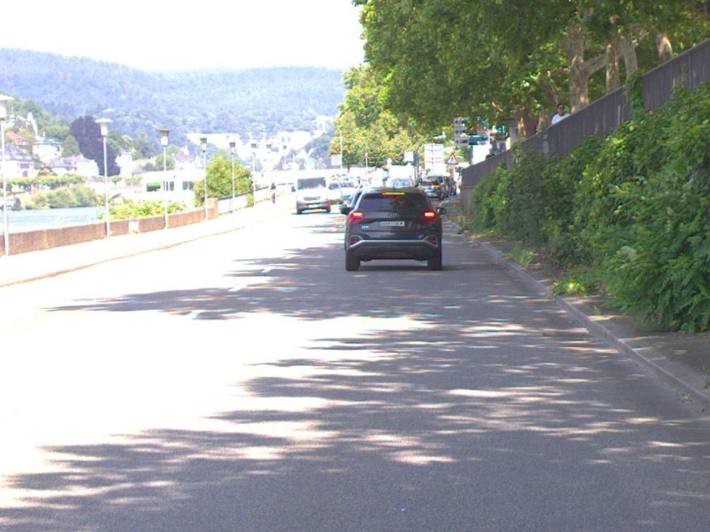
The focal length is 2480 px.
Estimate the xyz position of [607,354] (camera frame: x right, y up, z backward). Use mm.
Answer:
(1978, -684, -19418)

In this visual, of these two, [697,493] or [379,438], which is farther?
[379,438]

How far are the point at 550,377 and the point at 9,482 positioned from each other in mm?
6261

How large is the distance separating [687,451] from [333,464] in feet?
5.93

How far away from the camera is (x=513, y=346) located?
20377 mm

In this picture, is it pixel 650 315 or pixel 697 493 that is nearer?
pixel 697 493

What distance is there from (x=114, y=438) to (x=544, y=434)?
7.55 feet

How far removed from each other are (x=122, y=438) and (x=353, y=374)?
4.28 metres

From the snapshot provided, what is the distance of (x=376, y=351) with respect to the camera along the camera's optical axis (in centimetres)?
1970

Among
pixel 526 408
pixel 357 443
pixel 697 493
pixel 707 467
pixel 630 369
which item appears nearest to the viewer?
pixel 697 493

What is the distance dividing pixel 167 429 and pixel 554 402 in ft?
8.84

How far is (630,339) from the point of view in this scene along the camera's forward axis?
21230 mm

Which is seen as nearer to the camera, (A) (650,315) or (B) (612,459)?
(B) (612,459)

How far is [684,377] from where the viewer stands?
16.9 meters

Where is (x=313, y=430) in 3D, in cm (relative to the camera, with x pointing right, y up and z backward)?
(-23, -90, -1363)

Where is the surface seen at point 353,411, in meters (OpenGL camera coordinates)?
(-0.01, -0.85, -14.70)

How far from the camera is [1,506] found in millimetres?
10649

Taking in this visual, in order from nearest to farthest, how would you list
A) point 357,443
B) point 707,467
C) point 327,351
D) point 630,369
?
point 707,467, point 357,443, point 630,369, point 327,351

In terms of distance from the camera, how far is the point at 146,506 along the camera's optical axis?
35.4 ft

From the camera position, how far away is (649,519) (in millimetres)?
10152

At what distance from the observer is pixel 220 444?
12.9 m

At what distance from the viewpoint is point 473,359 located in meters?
18.9

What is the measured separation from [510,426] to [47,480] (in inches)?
125
